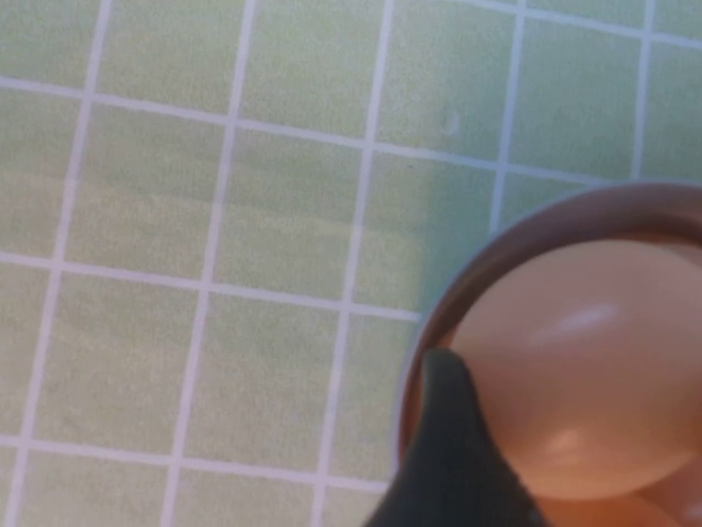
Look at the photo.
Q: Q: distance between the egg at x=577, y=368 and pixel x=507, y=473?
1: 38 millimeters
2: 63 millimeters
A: 1
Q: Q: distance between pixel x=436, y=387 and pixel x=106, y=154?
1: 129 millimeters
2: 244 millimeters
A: 1
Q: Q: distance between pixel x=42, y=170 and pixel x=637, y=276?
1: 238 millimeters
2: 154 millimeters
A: 2
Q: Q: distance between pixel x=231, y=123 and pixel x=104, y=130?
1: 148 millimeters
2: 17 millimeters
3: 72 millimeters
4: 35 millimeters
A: 4
